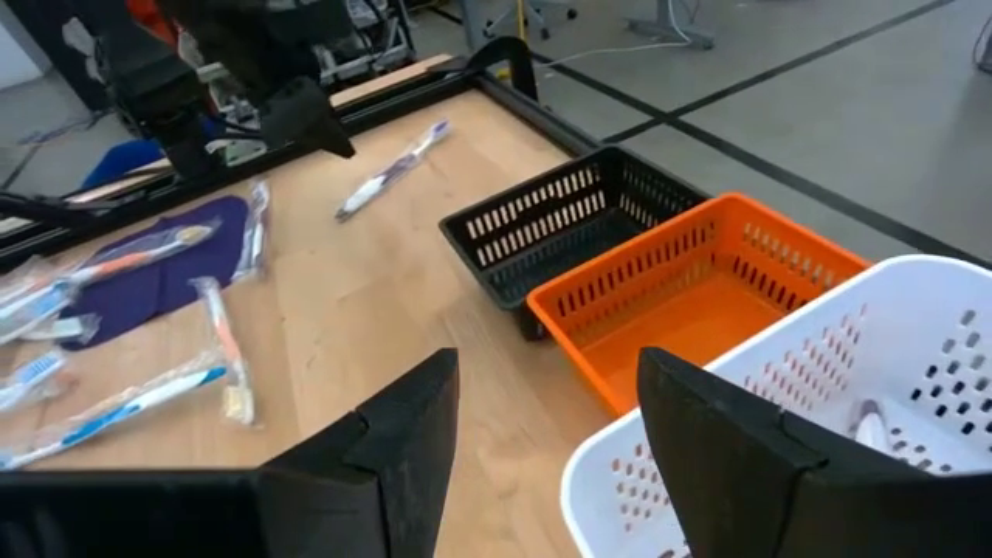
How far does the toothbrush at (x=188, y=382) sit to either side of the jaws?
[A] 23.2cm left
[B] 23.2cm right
[A]
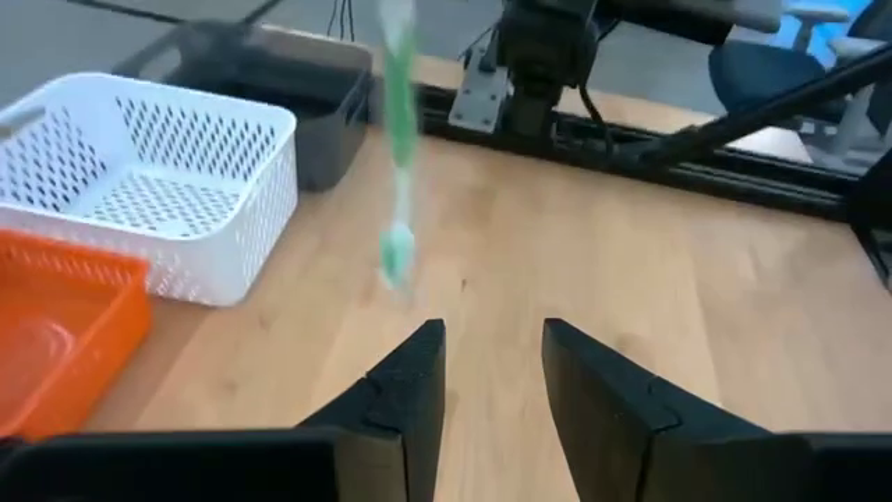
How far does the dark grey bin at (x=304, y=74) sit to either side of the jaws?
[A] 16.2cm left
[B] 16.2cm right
[A]
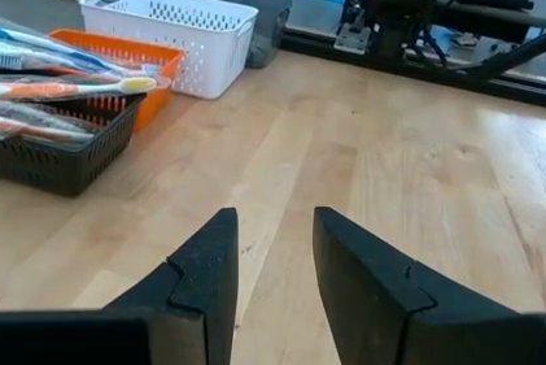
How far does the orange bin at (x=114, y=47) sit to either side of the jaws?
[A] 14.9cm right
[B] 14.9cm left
[B]
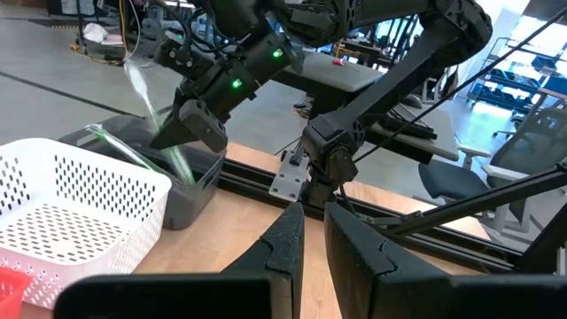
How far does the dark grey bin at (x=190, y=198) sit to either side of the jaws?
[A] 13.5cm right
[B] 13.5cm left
[B]
